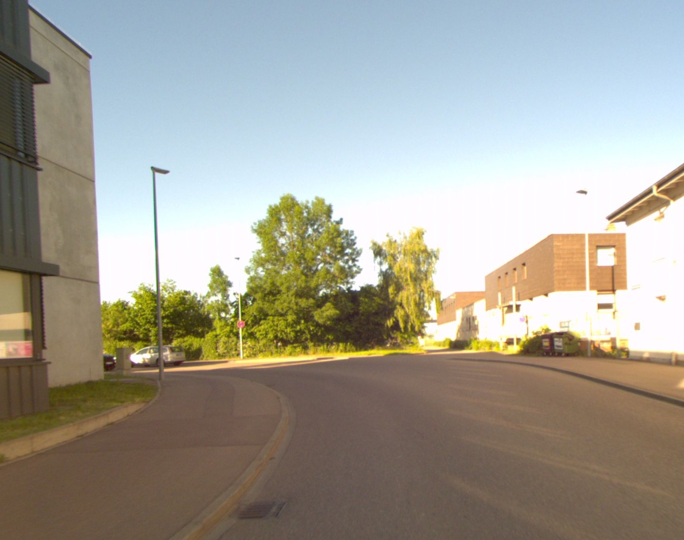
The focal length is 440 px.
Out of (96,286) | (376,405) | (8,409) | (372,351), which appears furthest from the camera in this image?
(372,351)

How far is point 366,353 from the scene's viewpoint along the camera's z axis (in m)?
35.3

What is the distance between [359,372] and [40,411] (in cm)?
1345

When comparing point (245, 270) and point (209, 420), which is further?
point (245, 270)

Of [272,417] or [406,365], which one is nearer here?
[272,417]

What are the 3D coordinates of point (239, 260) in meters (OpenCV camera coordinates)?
(-8.23, -0.59, 39.55)

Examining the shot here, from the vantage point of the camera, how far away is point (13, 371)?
8.26 m

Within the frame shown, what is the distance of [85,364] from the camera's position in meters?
15.6

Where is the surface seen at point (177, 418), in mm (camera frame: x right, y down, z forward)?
(-3425, 3191, 9562)

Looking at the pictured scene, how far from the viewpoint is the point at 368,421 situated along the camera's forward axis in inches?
340

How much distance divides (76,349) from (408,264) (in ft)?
104

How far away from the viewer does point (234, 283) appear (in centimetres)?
3957

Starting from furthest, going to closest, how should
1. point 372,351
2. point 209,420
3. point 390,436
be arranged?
point 372,351
point 209,420
point 390,436

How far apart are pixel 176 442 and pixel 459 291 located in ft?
195

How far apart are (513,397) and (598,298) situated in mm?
18962

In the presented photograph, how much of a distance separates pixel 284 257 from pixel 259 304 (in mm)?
4578

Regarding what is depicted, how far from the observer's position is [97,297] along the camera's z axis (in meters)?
16.6

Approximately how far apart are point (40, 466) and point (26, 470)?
5.8 inches

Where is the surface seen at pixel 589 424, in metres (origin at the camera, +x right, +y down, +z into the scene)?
(4.52, 2.74, 7.00)

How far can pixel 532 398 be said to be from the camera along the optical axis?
10.1m

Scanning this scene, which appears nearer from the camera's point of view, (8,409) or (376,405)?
(8,409)

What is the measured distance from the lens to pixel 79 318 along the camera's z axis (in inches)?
619

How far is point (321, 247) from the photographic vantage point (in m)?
37.4
